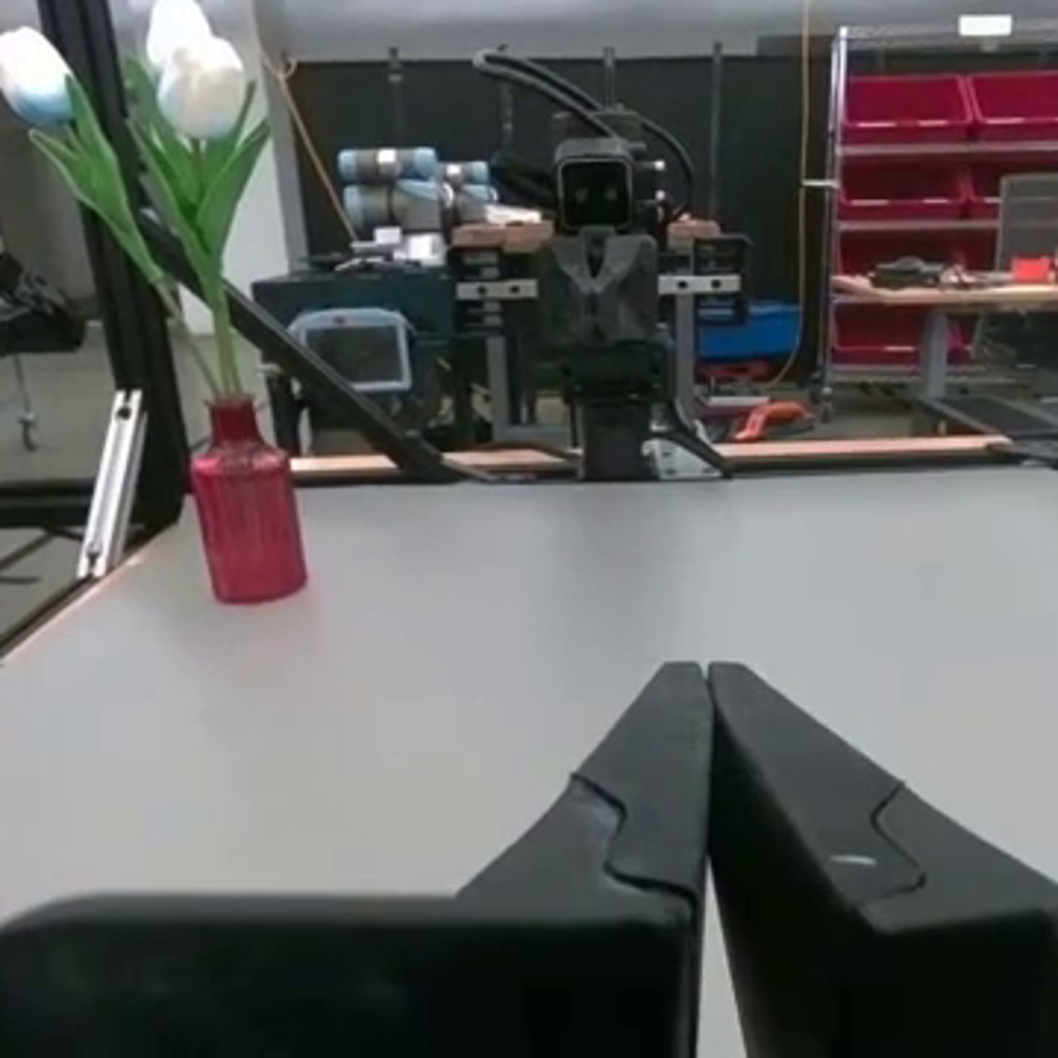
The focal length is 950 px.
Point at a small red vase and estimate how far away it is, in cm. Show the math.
Location: (242, 468)
Edge pixels: (226, 399), (264, 601)
Size in the image = √((264 − 226)² + (601 − 399)²) = 206 px
True size ≈ 12.7 cm
Depth = focal length × true size / size in the image = 950 × 12.7 / 206 = 58.6 cm
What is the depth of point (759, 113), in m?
4.450
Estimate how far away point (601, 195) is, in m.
0.576
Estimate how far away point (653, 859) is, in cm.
6.2
